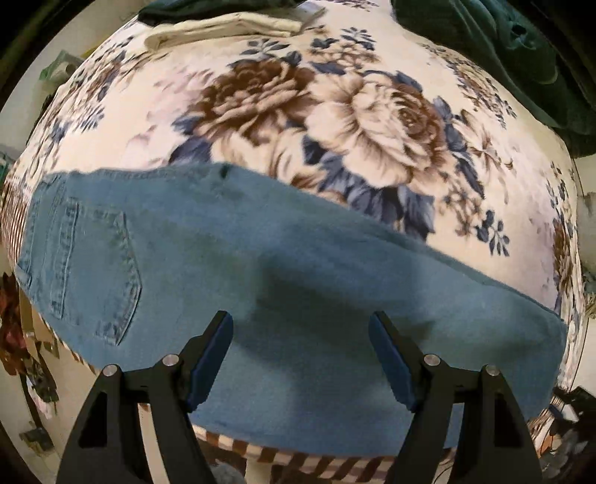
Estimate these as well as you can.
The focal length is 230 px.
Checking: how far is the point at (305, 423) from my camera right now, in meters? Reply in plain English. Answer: The point at (305, 423) appears at a camera distance of 0.143 m.
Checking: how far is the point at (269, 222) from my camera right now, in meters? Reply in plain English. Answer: The point at (269, 222) appears at a camera distance of 0.174 m.
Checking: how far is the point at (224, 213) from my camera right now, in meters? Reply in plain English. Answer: The point at (224, 213) appears at a camera distance of 0.171 m.
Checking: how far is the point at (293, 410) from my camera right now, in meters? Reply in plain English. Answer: The point at (293, 410) appears at a camera distance of 0.144 m.
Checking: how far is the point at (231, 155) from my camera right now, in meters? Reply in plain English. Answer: The point at (231, 155) appears at a camera distance of 0.192 m.
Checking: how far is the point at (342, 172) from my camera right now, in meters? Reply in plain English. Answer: The point at (342, 172) appears at a camera distance of 0.194 m.
